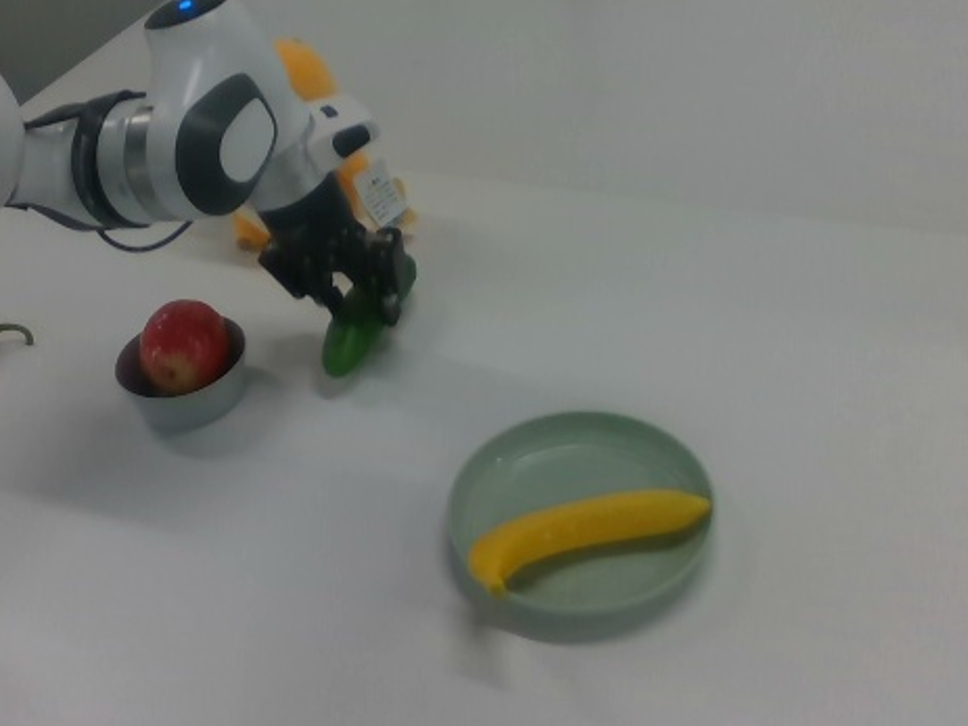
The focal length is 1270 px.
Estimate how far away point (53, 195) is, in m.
0.94
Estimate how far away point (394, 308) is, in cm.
113.2
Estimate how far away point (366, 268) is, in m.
1.11
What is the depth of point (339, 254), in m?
1.09
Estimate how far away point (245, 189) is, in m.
0.93
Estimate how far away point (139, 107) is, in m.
0.92
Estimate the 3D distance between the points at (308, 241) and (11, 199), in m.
0.26
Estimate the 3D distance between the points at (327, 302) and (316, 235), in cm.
11.6
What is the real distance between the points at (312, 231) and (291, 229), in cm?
1.7
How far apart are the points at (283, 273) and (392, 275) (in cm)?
10.8
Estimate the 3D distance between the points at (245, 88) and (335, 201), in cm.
15.7
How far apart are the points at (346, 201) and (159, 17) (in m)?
0.23
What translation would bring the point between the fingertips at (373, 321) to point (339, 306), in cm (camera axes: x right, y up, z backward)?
-3.1, 1.3, 0.0
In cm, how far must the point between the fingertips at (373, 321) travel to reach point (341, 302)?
3.4
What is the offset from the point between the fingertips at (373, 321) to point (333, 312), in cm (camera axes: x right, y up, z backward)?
-3.6, 0.8, 0.9
